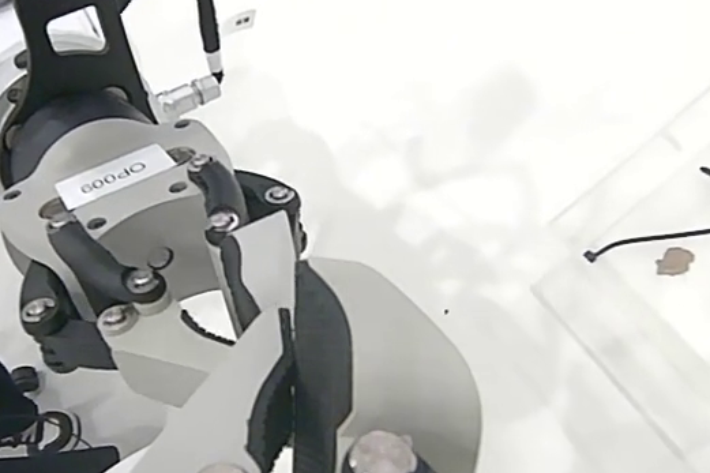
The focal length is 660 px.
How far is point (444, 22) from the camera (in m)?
0.342
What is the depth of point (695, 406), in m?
0.240
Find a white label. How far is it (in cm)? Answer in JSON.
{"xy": [141, 164], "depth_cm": 19.7}
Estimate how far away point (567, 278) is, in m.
0.277
